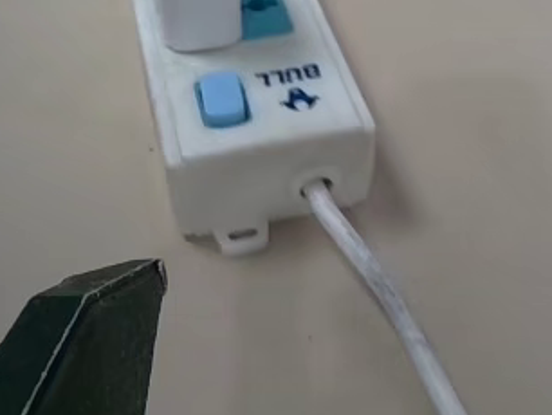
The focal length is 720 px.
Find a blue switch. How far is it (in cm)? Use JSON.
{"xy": [222, 103], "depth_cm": 18.5}
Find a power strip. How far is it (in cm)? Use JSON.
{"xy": [262, 118], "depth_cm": 18.7}
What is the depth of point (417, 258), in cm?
20.8
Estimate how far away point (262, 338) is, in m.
0.19
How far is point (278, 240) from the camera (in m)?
0.21
